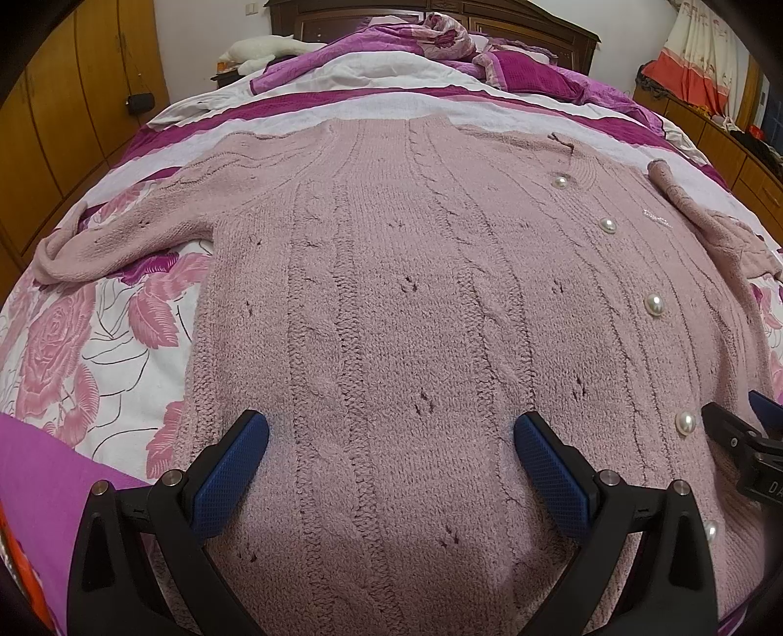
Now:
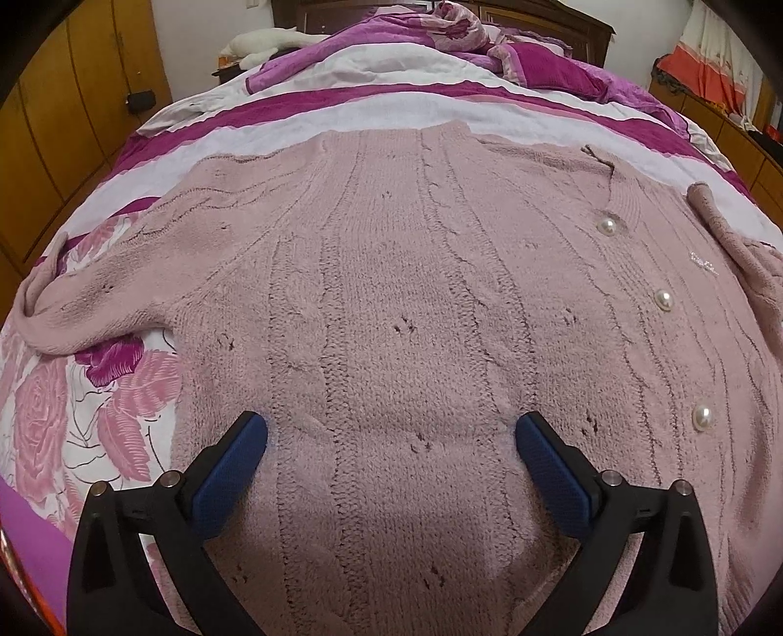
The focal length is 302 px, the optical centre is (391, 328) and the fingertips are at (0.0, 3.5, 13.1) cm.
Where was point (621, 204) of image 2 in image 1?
[578, 173]
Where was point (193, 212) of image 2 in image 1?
[226, 167]
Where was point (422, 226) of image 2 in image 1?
[408, 177]
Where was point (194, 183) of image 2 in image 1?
[224, 149]
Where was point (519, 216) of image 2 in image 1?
[484, 173]
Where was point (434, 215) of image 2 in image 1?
[419, 172]
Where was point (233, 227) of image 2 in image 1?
[260, 178]
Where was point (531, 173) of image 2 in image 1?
[499, 150]
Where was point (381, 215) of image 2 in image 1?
[378, 171]
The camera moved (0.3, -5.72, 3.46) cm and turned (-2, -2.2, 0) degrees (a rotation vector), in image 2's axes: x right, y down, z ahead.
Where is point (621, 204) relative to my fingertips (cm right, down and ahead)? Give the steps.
Same point in image 1: (578, 173)
Lens distortion: too large to triangulate
Estimated depth: about 17.5 cm
Right of the camera: about 18.5 cm
Down from the camera: about -10.0 cm
Offset = (right, down, depth) - fingertips = (18.5, -10.0, 17.5) - (0.0, 3.5, 13.1) = (18.5, -13.5, 4.4) cm
Between the fingers? no
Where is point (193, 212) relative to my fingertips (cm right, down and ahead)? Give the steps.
Same point in image 1: (226, 167)
Lens distortion: too large to triangulate
Estimated depth: about 14.8 cm
Right of the camera: about -12.4 cm
Down from the camera: about -7.3 cm
Offset = (right, down, depth) - fingertips = (-12.4, -7.3, 14.8) - (0.0, 3.5, 13.1) = (-12.4, -10.8, 1.7) cm
Between the fingers? no
